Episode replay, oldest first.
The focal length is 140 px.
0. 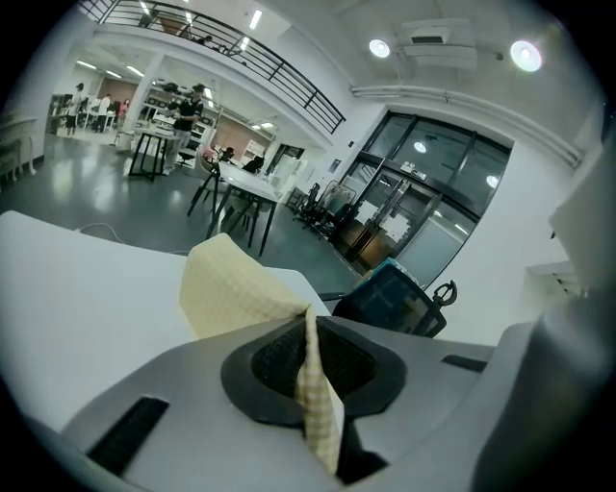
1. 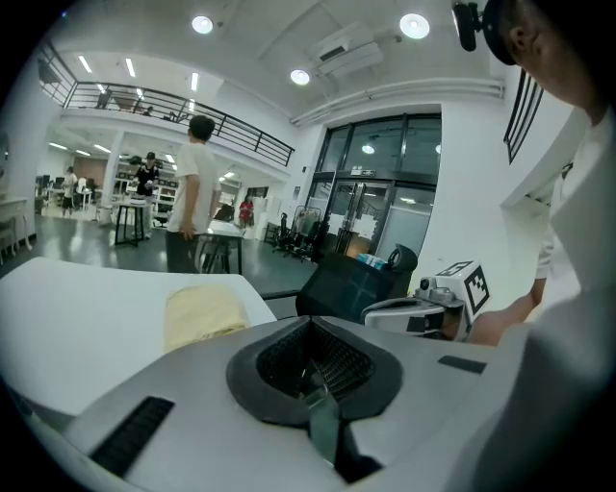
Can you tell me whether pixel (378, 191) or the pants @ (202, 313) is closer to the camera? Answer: The pants @ (202, 313).
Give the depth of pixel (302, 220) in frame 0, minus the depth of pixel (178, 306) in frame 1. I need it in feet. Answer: 13.0ft.
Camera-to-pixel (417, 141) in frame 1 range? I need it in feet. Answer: 8.2ft.
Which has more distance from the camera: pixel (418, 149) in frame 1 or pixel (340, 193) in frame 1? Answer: Pixel (340, 193) in frame 1.
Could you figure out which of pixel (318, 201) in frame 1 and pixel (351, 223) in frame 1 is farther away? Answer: Pixel (318, 201) in frame 1.
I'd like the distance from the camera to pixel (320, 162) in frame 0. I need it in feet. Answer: 14.9ft.
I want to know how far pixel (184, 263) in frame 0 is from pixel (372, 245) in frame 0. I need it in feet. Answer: 11.5ft.
